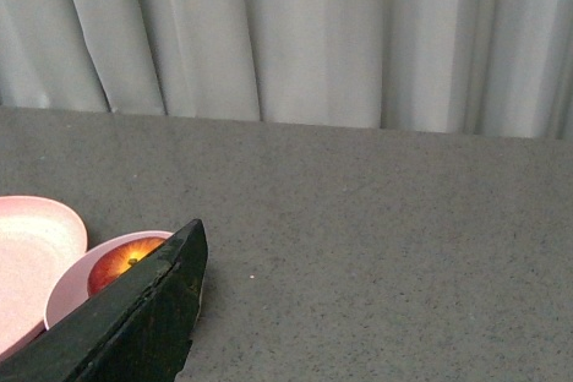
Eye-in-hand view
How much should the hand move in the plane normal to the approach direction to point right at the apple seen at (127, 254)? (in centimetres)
left: 20.5 / down: 23.5
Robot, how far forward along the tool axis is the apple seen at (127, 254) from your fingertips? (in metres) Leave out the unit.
0.225
